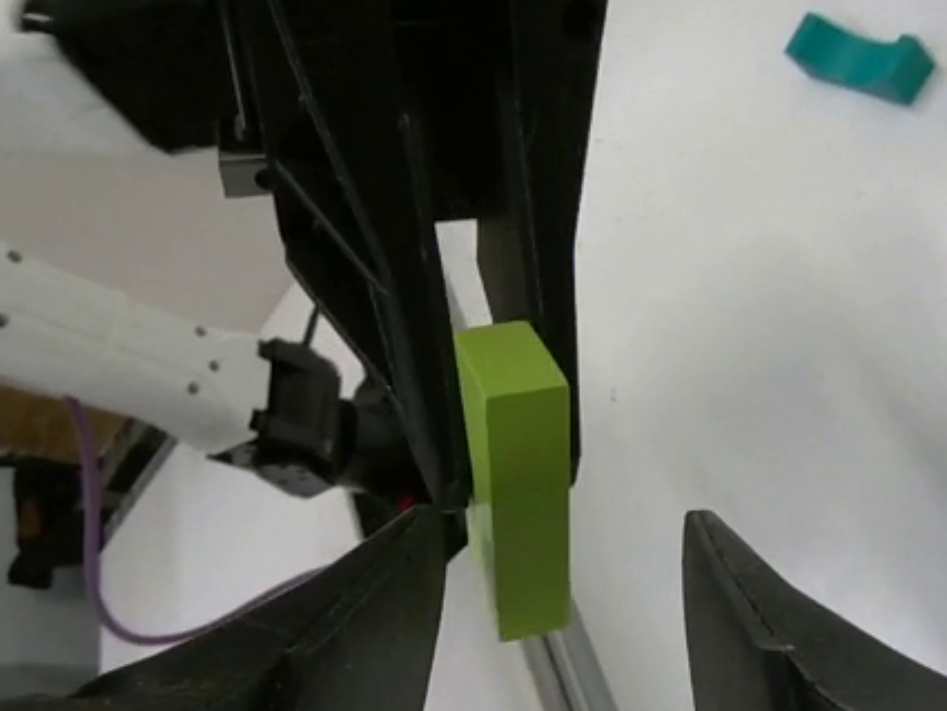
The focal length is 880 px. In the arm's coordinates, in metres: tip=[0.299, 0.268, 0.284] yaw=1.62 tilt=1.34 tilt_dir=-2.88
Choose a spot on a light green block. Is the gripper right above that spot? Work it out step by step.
Light green block: at (513, 382)
Going straight down, the gripper lands at: (560, 527)
Offset right in the image ≈ 0.012 m, after correcting for the viewing angle (in raw pixels, the point is left of the landing spot)
Offset up in the image ≈ 0.015 m
Image right, in the arm's axes = (cos(yaw), sin(yaw)) = (cos(1.62), sin(1.62)) = (-0.049, 0.999)
Image up, in the arm's axes = (-sin(yaw), cos(yaw)) = (-0.999, -0.049)
Move = offset right * image right + offset up * image up = 0.012 * (-0.049, 0.999) + 0.015 * (-0.999, -0.049) = (-0.016, 0.011) m
New position = tip + move = (0.299, 0.268) + (-0.016, 0.011) = (0.283, 0.279) m
Length of the move = sqrt((-0.016)^2 + 0.011^2) = 0.019 m
Lined up (within 0.02 m)? 0.019 < 0.02, so yes
